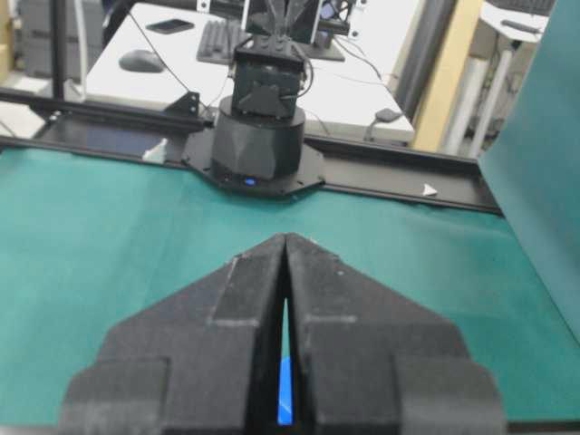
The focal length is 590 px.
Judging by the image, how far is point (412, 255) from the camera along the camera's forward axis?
66.4 centimetres

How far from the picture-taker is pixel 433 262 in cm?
65.9

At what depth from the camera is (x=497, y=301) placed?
2.019 ft

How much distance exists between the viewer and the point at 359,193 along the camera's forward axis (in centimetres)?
76.6

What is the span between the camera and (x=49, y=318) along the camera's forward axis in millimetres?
489

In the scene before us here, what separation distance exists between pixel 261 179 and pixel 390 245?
180mm

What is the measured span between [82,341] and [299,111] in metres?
0.410

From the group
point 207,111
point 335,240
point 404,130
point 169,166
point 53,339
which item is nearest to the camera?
point 53,339

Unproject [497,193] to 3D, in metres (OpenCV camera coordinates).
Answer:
(0.279, -0.042, 0.779)

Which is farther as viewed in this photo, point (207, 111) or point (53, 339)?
point (207, 111)

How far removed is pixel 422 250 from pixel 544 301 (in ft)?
0.454

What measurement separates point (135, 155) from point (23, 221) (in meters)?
0.192

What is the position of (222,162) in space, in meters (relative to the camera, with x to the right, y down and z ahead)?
(-0.082, -0.081, 0.755)

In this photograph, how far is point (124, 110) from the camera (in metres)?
0.846

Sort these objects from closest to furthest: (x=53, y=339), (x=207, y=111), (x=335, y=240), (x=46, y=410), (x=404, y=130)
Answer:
(x=46, y=410) → (x=53, y=339) → (x=335, y=240) → (x=207, y=111) → (x=404, y=130)

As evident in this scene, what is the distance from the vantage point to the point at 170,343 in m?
0.080

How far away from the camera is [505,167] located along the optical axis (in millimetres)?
768

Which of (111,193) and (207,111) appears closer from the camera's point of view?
(111,193)

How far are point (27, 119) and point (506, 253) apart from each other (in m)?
0.647

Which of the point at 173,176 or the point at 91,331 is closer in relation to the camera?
the point at 91,331

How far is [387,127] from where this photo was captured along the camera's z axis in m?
1.077

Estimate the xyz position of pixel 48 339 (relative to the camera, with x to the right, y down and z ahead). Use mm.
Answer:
(-190, 91, 469)

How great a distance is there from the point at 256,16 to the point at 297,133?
0.156 metres
